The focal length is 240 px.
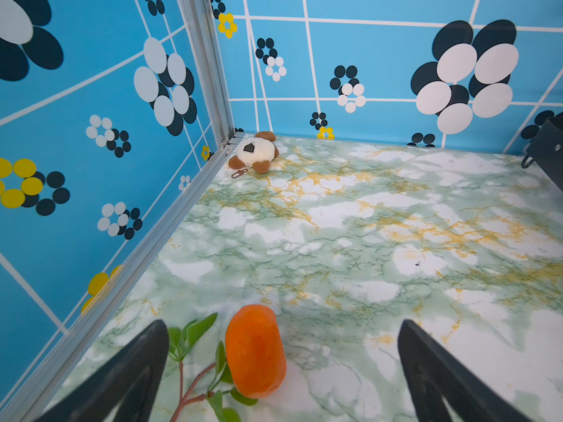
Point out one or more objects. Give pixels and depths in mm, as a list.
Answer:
- orange fruit (253, 350): 183 mm

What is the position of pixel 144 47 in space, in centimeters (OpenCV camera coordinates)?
(-20.5, -22.9, 33.8)

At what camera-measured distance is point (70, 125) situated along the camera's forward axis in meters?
0.26

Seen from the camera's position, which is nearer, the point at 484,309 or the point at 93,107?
the point at 484,309

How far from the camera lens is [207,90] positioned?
488 millimetres

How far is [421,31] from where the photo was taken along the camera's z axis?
0.38 meters

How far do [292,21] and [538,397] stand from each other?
1.760ft

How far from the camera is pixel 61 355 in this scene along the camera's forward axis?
0.856 feet

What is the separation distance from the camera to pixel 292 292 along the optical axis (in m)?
0.28

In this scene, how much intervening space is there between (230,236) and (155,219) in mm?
175

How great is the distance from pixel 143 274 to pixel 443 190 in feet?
1.44

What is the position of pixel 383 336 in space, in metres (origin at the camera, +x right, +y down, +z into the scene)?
(0.099, 0.114, 0.238)

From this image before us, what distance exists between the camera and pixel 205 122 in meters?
0.51

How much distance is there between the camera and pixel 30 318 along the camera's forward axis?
0.26 m

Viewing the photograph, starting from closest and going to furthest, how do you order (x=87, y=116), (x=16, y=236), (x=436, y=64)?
(x=16, y=236)
(x=87, y=116)
(x=436, y=64)

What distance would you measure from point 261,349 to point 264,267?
0.393 feet

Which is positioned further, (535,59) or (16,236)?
(535,59)

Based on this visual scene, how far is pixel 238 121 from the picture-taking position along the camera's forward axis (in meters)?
0.56
